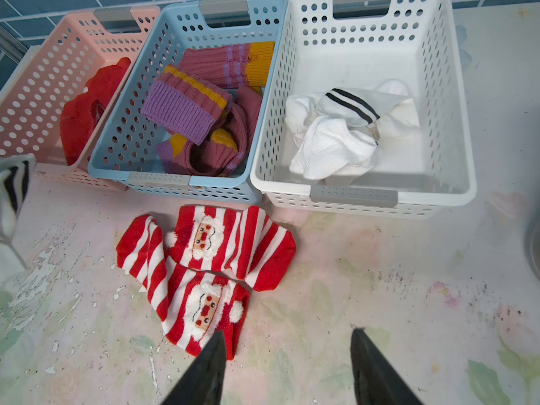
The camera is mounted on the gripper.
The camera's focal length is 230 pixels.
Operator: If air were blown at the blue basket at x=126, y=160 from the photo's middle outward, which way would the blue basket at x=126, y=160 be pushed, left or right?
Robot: left
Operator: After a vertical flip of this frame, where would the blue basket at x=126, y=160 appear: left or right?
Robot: left
